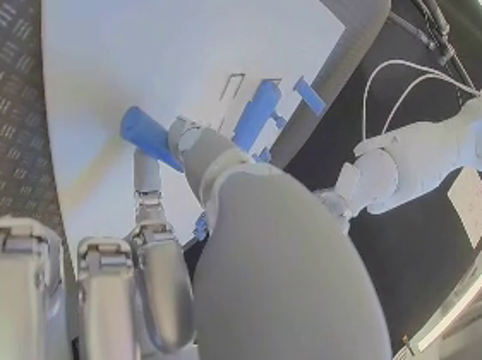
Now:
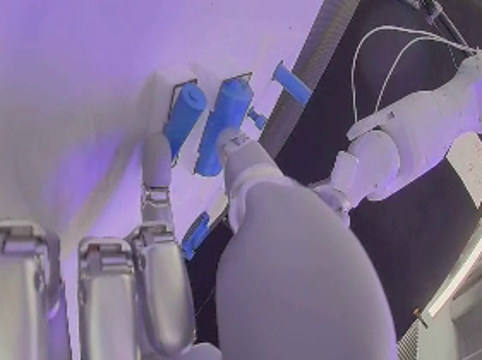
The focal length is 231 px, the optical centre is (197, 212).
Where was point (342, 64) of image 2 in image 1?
[356, 89]
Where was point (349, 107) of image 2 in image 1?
[359, 128]
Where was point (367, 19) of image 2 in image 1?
[383, 52]
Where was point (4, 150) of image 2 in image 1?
[122, 85]
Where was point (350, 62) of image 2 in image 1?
[363, 88]
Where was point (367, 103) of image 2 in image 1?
[376, 126]
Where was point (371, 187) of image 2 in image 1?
[370, 200]
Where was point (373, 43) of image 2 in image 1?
[385, 74]
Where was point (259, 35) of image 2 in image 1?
[288, 51]
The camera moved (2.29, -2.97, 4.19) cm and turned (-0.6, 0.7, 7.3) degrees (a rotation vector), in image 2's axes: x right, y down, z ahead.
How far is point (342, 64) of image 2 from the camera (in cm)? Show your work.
Same point in image 1: (356, 89)
Lens distortion: too large to triangulate
Depth ≈ 58.1 cm
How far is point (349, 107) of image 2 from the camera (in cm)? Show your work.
Same point in image 1: (359, 128)
Lens distortion: too large to triangulate
Depth ≈ 64.4 cm
